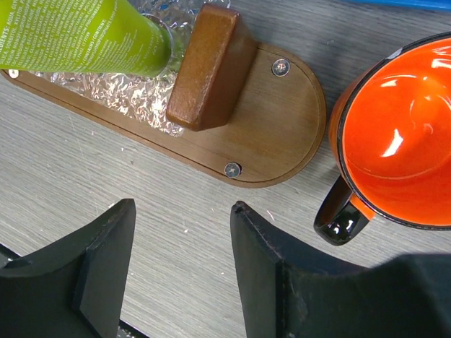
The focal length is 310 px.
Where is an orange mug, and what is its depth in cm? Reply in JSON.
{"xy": [412, 128], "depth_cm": 20.8}
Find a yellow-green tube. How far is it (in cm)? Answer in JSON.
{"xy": [47, 31], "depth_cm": 10.1}
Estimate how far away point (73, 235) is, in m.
0.099
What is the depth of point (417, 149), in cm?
20.9
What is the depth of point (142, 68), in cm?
15.8
